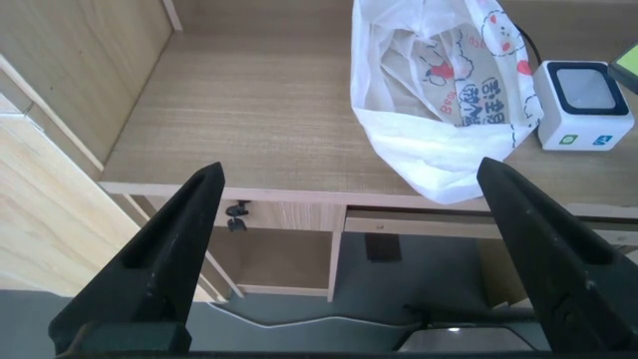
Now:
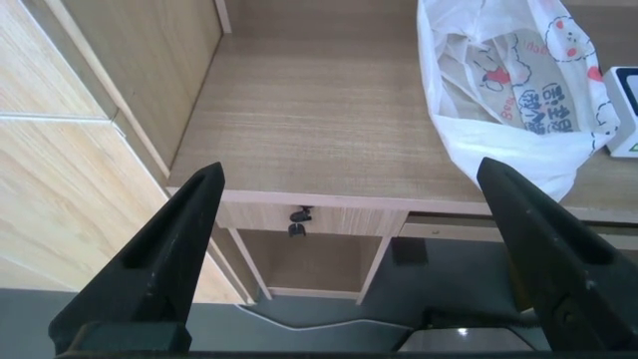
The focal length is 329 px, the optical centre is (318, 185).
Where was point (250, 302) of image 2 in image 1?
[221, 300]
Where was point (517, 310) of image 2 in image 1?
[488, 306]
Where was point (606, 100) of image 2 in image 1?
[532, 93]
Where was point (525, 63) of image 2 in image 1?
[468, 58]
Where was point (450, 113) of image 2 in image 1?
[384, 107]
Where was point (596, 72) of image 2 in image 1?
[525, 65]
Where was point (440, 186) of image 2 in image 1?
[370, 180]
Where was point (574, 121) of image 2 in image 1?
[507, 114]
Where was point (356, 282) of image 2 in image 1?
[324, 279]
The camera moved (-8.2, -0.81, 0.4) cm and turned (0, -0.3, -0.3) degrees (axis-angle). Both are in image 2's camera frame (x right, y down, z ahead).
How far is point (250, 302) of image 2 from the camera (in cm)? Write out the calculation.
In image 1: (221, 300)
Lens distortion: small
Corrected for the turn = (221, 300) rotated by (0, 0.3, 0.3) degrees = (222, 299)
Parallax in x = 222 − 250 = -28 px
Pixels from centre = 222 − 318 = -96 px
Depth = (focal length × move right − pixels from centre × move ahead) / parallax = (329 × (-8.2) − (-96) × 0.4) / (-28) = (-2697.8 − (-38.4)) / (-28) = -2659.4 / (-28) = 95.0 cm
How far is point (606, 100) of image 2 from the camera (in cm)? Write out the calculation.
In image 1: (532, 93)
Lens distortion: small
Corrected for the turn = (532, 93) rotated by (0, 0.3, 0.3) degrees = (535, 94)
Parallax in x = 535 − 606 = -71 px
Pixels from centre = 535 − 318 = 217 px
Depth = (focal length × move right − pixels from centre × move ahead) / parallax = (329 × (-8.2) − 217 × 0.4) / (-71) = (-2697.8 − 86.8) / (-71) = -2784.6 / (-71) = 39.2 cm
